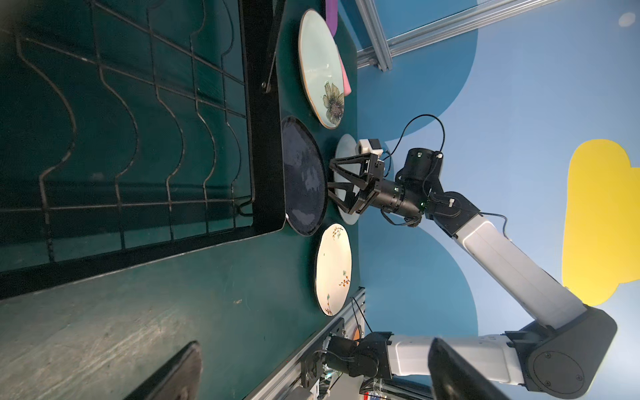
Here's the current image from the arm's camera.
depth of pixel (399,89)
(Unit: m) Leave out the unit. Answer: 0.716
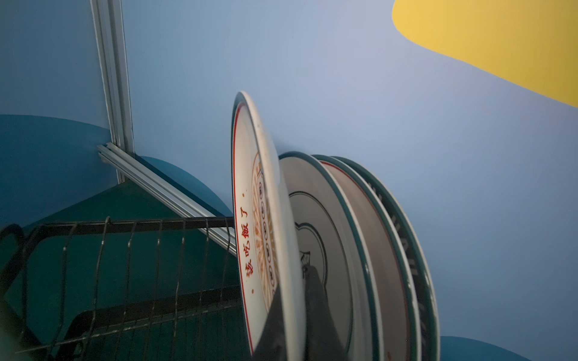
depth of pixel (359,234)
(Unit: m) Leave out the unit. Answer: 0.108
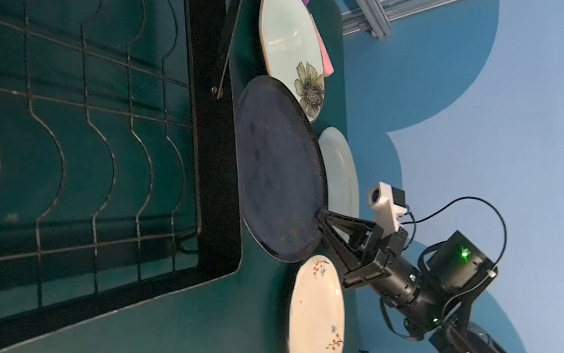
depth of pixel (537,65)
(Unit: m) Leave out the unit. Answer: 0.688
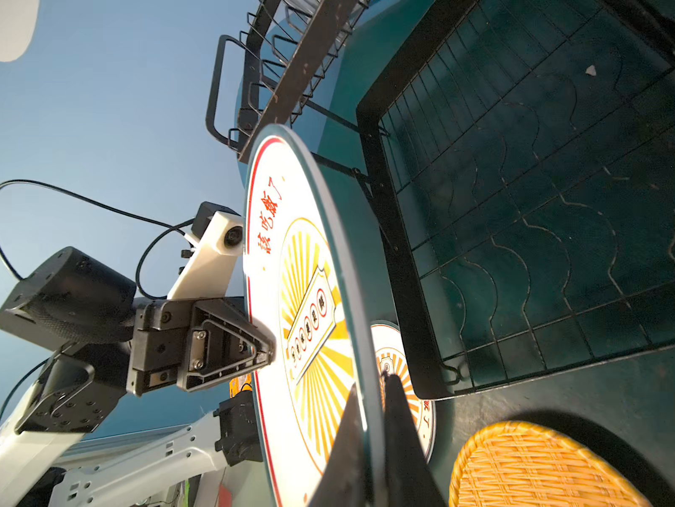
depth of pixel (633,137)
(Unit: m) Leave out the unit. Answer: 0.202
